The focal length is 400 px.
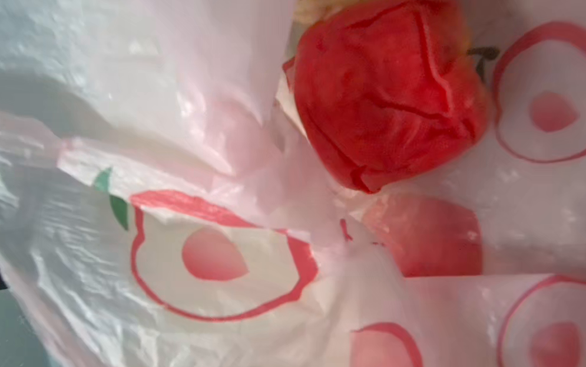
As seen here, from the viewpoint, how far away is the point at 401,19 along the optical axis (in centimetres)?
13.8

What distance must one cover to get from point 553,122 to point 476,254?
56mm

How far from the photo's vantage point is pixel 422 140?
143 mm

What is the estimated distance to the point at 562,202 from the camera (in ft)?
0.509

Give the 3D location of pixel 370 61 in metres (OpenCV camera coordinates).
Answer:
(0.027, -0.039, 0.141)

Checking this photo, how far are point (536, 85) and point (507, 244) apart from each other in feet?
0.195

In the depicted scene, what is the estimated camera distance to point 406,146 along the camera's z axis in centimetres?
14.4

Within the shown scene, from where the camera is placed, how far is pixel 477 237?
0.169 meters

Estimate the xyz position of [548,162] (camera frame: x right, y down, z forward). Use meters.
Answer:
(0.098, -0.007, 0.158)

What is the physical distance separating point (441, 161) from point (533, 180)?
0.041 meters

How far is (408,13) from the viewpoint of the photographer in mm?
138

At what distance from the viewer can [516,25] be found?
6.41 inches

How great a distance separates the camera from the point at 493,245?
166 millimetres

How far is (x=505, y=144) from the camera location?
16.5cm

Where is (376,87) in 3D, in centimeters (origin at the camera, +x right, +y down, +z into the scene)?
(2.9, -3.1, 14.1)
